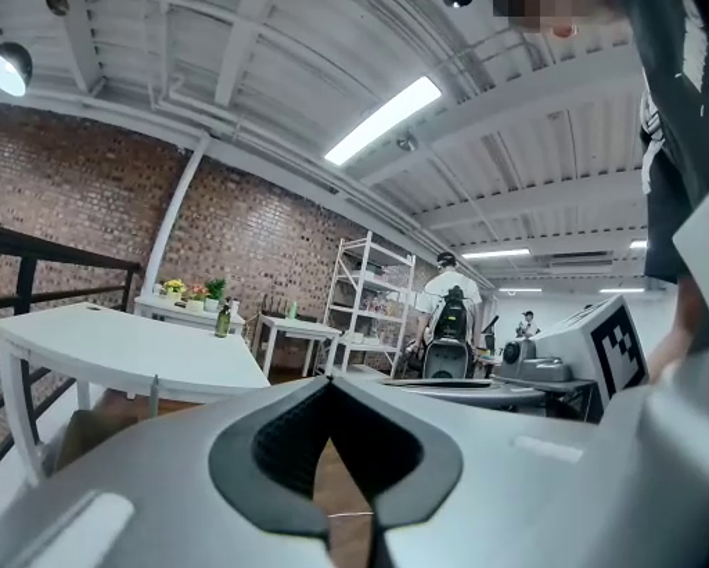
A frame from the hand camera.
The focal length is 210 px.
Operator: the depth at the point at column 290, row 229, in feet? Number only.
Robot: 8.2
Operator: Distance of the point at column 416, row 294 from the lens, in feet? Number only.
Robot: 13.6
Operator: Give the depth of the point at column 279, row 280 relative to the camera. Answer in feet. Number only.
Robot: 7.9
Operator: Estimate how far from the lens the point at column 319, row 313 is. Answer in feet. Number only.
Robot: 9.1
